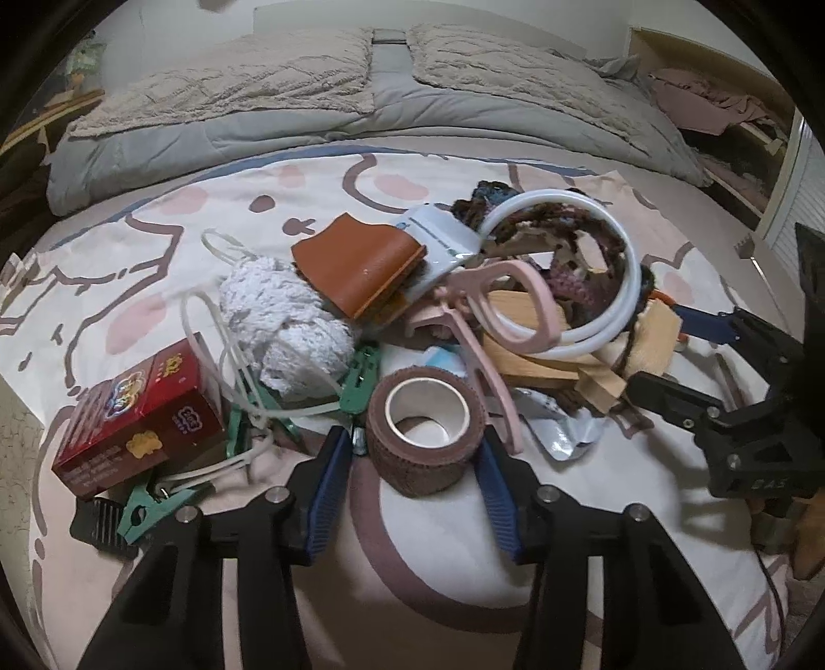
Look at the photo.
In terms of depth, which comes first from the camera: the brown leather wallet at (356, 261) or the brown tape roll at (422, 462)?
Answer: The brown tape roll.
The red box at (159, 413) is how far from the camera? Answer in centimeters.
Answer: 8.3 cm.
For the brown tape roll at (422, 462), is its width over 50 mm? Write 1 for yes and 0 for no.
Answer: 0
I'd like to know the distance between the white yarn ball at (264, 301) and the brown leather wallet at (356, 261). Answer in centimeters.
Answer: 4.5 cm.
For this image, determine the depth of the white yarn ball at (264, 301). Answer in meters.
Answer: 0.118 m.
